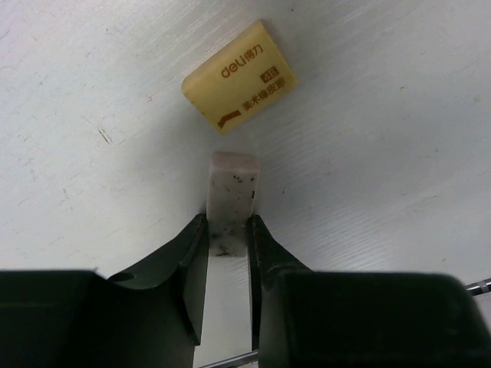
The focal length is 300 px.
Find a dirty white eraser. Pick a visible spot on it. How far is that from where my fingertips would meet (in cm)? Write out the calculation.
Where the fingertips would meet: pixel (228, 220), depth ≈ 14.9 cm
Dirty white eraser: pixel (234, 172), depth ≈ 12.3 cm
Forward = object depth - fingertip depth = 12.3 - 14.9 = -2.6 cm
Right of the fingertips ≈ 0.3 cm
Down from the fingertips ≈ -2.3 cm
Straight-line distance = sqrt(forward^2 + right^2 + down^2) = sqrt((-2.6)^2 + 0.3^2 + (-2.3)^2) = 3.5 cm
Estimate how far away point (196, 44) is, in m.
0.099
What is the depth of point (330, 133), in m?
0.121
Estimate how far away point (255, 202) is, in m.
0.143
